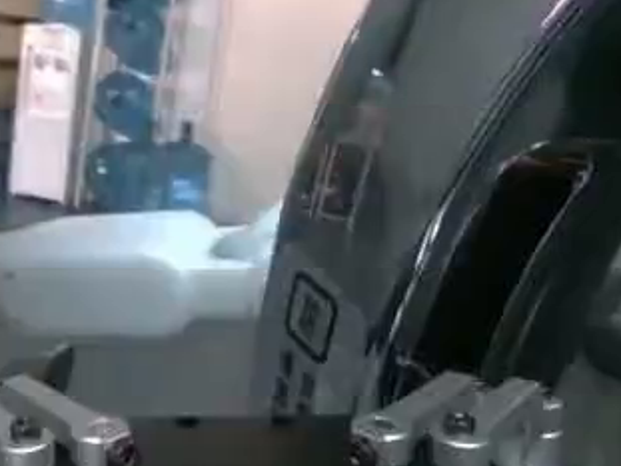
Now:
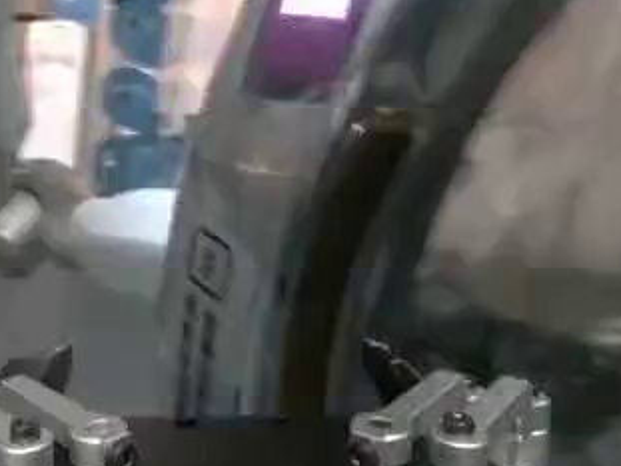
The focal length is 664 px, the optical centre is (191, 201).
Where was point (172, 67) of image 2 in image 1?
[168, 73]
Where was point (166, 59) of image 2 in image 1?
[162, 64]
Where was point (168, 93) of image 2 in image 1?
[164, 99]
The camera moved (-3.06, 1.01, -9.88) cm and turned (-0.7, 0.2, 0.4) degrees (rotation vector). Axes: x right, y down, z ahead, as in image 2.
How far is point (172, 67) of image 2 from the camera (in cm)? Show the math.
Same point in image 1: (168, 73)
Lens distortion: small
Corrected for the turn = (168, 73) rotated by (0.7, -0.2, -0.4) degrees = (165, 65)
Shift in x = 165 − 172 = -7 px, too small to triangulate
Depth by eye ≈ 330.5 cm
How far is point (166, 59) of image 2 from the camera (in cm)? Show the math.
Same point in image 1: (162, 64)
Lens distortion: small
Corrected for the turn = (162, 64) rotated by (0.7, -0.2, -0.4) degrees = (159, 56)
Shift in x = 159 − 166 = -7 px, too small to triangulate
Depth by eye ≈ 324.3 cm
